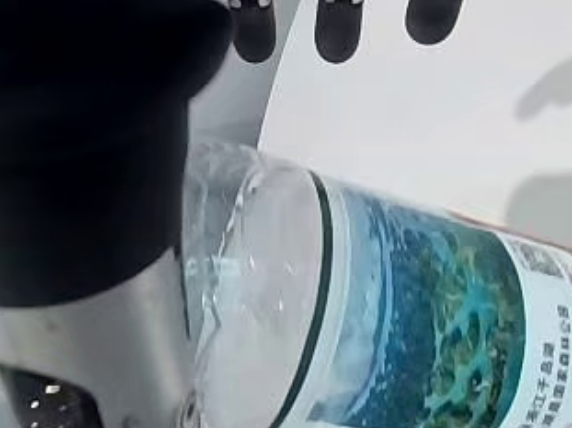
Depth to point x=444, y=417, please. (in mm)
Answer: 109 mm.
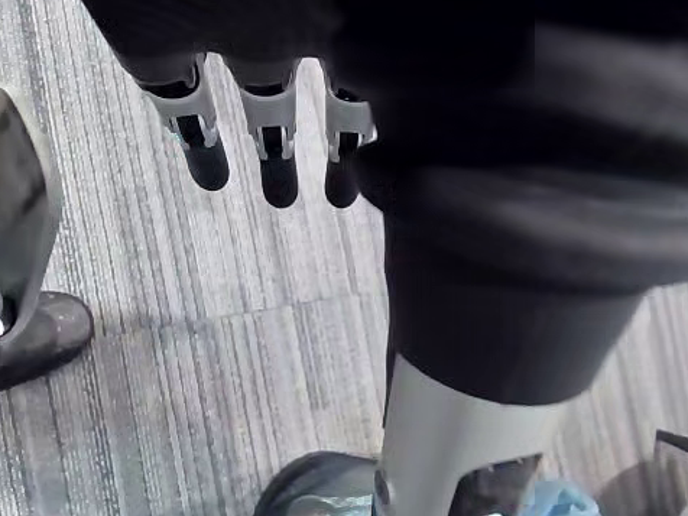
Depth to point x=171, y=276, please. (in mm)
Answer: 426 mm.
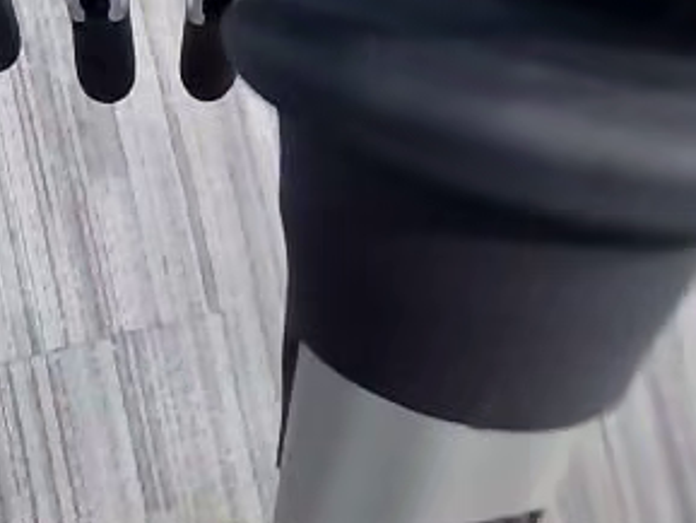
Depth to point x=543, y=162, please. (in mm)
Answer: 59 mm.
